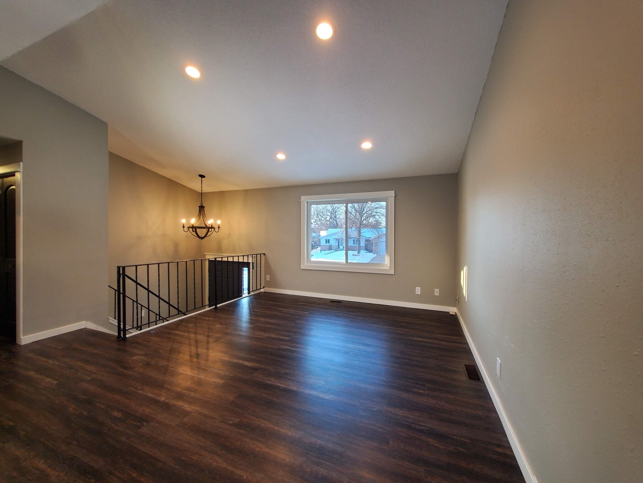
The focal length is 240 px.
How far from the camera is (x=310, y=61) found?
212cm

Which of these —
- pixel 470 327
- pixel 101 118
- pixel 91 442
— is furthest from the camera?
pixel 101 118

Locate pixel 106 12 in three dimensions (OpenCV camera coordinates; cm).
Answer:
(-180, -192, 202)

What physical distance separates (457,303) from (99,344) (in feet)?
16.0

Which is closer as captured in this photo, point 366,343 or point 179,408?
point 179,408

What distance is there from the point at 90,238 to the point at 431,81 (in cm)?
461

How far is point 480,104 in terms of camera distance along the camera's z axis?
2.29 m

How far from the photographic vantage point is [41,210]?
2885 millimetres

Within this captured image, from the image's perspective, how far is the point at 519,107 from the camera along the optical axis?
52.7 inches

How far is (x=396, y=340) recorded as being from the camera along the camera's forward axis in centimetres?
290

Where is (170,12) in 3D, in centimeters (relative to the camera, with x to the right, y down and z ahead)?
(-117, -178, 188)

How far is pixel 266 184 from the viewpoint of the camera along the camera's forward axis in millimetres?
5168

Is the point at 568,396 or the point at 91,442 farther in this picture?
the point at 91,442

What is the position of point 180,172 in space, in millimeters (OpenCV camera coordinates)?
(-2945, -1441, 5047)

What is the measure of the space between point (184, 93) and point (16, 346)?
11.1ft

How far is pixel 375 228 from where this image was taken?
4.57 m

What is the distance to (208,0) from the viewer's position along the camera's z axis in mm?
1745

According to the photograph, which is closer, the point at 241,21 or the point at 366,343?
the point at 241,21

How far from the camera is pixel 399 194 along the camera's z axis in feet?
14.2

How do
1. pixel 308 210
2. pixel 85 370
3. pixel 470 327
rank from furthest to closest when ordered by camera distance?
pixel 308 210
pixel 470 327
pixel 85 370

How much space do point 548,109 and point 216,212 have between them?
239 inches

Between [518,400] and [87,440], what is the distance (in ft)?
8.35

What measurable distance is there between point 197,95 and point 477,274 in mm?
3546
